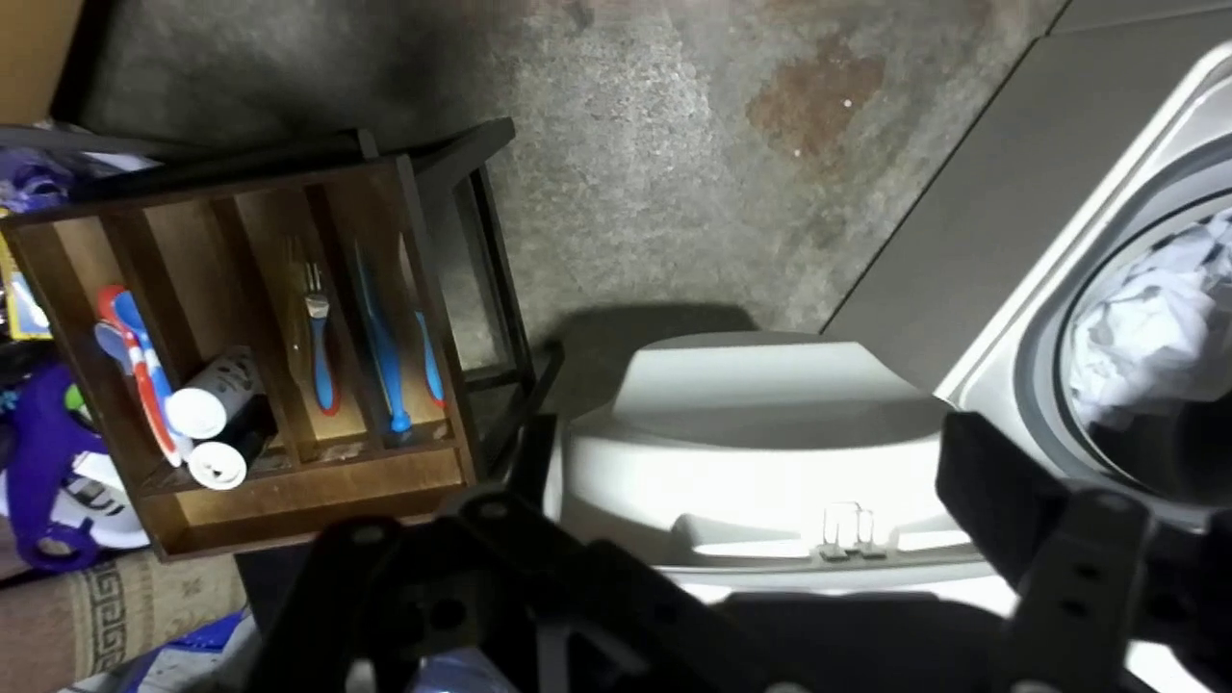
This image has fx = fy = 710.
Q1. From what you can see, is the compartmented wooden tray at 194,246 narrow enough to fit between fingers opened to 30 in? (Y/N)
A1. Y

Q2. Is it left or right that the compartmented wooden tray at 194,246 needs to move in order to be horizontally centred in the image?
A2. right

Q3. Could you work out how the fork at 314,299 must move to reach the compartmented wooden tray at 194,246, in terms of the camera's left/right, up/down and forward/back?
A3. left 3.7 in, then up 1.7 in, then back 0.1 in

